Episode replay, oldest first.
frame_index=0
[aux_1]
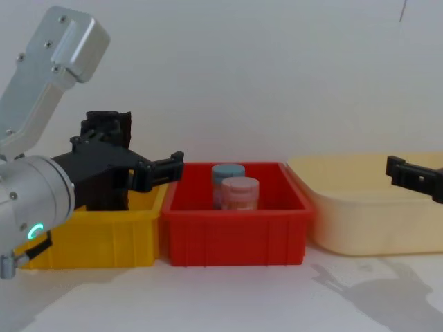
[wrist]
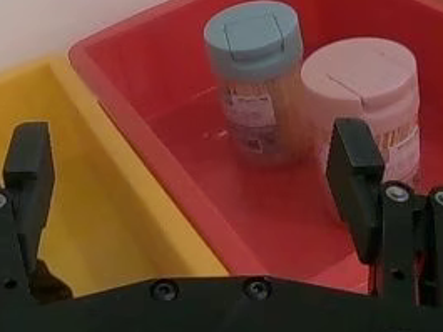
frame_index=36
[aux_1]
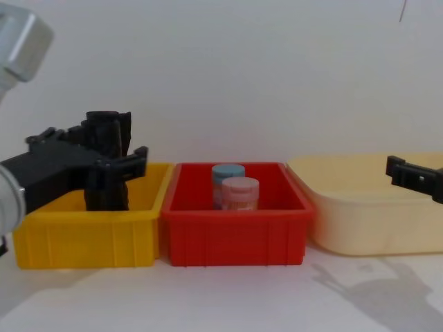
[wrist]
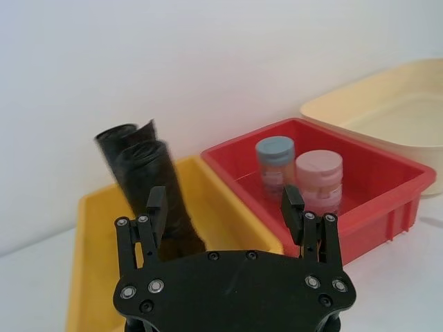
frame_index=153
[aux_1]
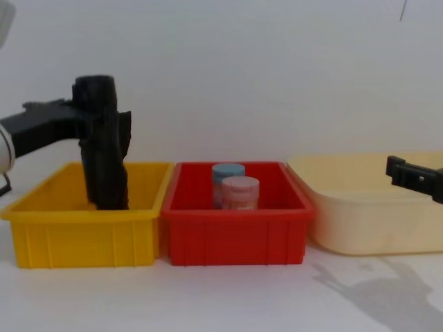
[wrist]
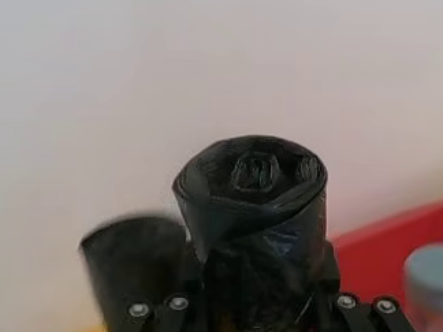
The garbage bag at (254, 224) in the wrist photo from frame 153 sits 14.2 centimeters from the camera.
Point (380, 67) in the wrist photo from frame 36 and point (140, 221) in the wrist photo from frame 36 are 57.3 centimeters apart.
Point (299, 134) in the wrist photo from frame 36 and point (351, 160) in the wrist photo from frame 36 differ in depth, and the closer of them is point (351, 160) in the wrist photo from frame 36.
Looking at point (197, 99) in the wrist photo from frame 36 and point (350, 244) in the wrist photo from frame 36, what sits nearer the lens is point (350, 244) in the wrist photo from frame 36.
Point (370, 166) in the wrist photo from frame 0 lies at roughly 16.5 centimeters from the camera.
